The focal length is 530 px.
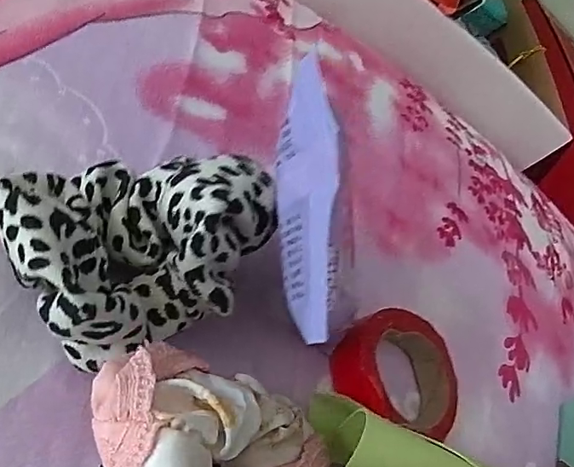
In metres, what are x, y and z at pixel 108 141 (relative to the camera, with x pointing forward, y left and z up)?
(0.173, 0.060, 0.033)

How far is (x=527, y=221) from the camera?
319mm

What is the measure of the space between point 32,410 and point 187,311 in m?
0.050

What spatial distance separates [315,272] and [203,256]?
28mm

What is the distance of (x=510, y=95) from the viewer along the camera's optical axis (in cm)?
33.9

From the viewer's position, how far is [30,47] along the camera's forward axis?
0.576 ft

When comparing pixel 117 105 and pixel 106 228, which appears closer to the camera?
pixel 106 228

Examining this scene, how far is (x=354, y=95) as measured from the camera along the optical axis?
0.267m

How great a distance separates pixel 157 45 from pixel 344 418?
16.3 centimetres

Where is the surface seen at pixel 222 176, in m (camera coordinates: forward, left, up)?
(0.127, 0.015, 0.014)

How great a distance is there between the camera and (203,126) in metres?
0.199

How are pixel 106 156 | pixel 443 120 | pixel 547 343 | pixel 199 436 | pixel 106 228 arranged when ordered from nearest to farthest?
pixel 199 436, pixel 106 228, pixel 106 156, pixel 547 343, pixel 443 120

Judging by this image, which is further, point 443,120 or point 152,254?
point 443,120

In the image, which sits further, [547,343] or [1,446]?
[547,343]

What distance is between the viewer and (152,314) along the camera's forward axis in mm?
121

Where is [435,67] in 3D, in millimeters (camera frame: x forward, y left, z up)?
(334, -104, 113)

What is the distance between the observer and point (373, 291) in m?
0.211

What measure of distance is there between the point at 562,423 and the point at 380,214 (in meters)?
0.165

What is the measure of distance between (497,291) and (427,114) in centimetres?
11.0

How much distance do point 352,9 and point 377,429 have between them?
0.882ft

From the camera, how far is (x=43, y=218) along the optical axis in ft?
0.337

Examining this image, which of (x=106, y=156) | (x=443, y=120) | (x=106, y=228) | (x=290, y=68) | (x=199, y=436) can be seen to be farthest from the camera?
(x=443, y=120)

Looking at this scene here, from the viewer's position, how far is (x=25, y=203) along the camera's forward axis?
103mm
